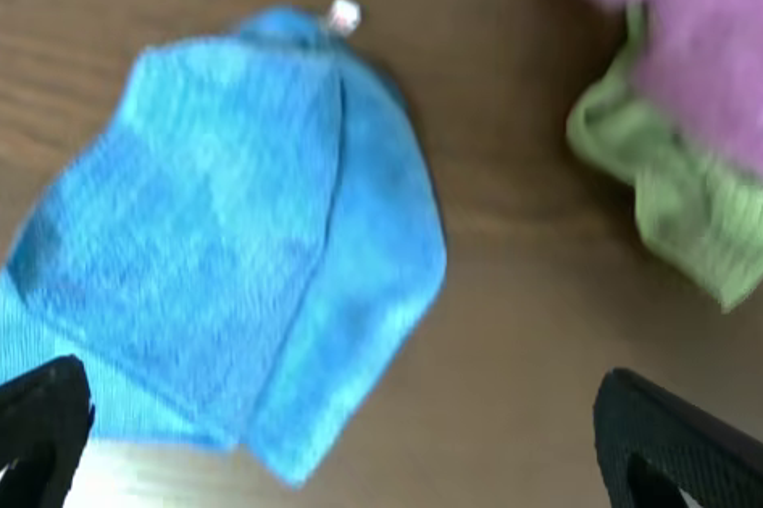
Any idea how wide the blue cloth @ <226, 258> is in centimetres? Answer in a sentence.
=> Measured across, the blue cloth @ <226, 258> comes to 19.1 cm.
